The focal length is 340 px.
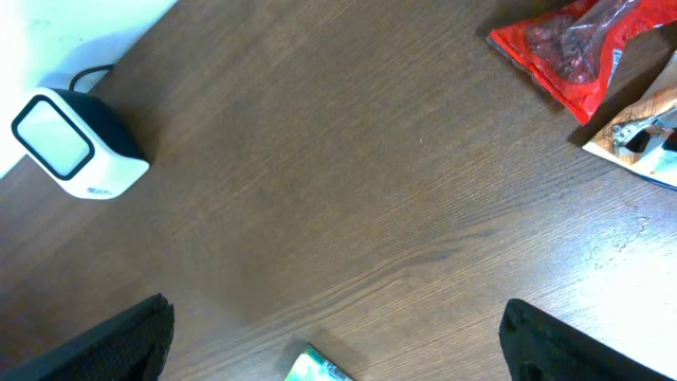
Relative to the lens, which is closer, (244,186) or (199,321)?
(244,186)

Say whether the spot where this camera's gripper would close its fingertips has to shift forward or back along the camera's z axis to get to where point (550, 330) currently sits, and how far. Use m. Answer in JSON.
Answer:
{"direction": "back", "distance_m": 0.020}

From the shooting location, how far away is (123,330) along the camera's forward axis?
7.4 cm

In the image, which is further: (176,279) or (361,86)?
(176,279)

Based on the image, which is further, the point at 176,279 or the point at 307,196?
the point at 176,279

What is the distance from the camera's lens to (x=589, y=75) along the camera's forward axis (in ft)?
0.883

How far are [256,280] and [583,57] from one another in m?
0.391

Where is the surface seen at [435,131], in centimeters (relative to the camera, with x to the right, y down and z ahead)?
(10.1, -5.8, 34.6)

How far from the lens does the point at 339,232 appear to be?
383 mm

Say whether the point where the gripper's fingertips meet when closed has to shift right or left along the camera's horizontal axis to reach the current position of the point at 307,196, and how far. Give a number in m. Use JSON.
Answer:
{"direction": "left", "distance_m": 0.032}

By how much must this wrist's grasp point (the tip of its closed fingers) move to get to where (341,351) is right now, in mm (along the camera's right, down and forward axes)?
(7, 151, 297)

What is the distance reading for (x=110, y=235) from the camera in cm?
48.4

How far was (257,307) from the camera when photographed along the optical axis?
16.54 inches

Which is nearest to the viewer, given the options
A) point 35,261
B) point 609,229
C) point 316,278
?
point 609,229

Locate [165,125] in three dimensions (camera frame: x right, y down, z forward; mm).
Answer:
(-221, -83, 444)

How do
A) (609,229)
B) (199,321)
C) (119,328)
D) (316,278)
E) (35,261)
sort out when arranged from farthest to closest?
(35,261) > (199,321) > (316,278) > (609,229) > (119,328)

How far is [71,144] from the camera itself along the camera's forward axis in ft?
1.306

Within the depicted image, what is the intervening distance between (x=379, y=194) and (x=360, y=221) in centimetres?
3.7

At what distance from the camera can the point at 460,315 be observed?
0.350 m

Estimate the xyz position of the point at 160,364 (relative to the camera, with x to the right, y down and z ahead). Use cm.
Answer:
(-4.6, 4.6, 8.9)

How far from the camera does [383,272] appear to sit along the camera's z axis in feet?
1.216

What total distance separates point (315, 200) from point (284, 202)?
1.55 inches

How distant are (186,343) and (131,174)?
0.236m

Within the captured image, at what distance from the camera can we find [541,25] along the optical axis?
11.00 inches

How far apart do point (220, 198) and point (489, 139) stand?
312 millimetres

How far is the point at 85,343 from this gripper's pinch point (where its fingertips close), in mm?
57

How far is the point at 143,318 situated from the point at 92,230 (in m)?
0.516
